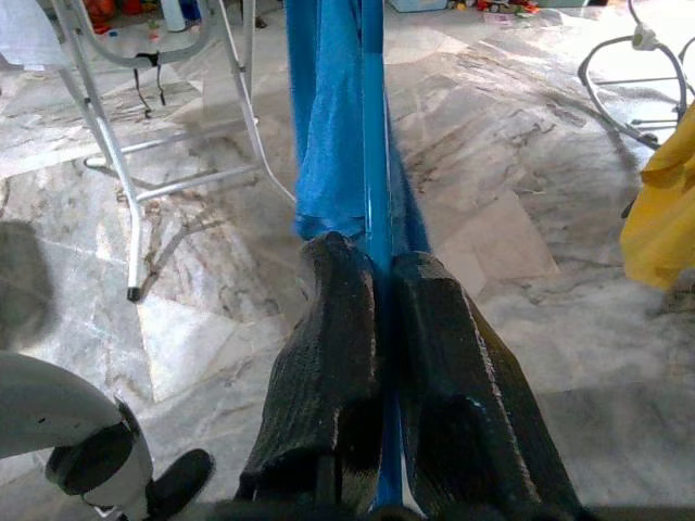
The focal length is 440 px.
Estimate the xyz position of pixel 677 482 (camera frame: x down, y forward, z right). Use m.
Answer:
(0.408, 0.803, 0.604)

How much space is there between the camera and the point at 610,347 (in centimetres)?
96.9

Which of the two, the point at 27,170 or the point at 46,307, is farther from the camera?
the point at 27,170

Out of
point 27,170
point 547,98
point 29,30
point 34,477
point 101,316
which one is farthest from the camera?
point 547,98

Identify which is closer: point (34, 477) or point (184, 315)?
point (34, 477)

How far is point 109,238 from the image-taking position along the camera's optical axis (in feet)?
3.738

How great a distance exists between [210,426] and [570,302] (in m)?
0.851

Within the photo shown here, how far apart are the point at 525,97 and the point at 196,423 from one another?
154.2 cm

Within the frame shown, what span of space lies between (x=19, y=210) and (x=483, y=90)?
61.76 inches

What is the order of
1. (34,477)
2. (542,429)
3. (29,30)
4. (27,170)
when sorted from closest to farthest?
(542,429), (29,30), (34,477), (27,170)

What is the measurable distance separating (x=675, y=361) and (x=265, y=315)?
0.908m

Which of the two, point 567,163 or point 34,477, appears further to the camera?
point 567,163

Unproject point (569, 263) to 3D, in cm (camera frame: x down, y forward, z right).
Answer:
(1.2, 112.3, 57.4)

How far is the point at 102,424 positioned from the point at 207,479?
40.0 cm

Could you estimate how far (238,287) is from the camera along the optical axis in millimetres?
1048

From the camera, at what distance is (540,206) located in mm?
1253

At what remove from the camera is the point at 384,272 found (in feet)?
0.291

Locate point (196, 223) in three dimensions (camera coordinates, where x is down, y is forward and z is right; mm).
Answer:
(-95, 1177, -403)

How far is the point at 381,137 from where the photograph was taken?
0.102 m

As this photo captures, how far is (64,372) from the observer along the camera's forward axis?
0.421 meters

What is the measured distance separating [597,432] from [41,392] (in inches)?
36.25

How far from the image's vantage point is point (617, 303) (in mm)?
1045

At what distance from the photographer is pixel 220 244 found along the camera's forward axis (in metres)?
1.129
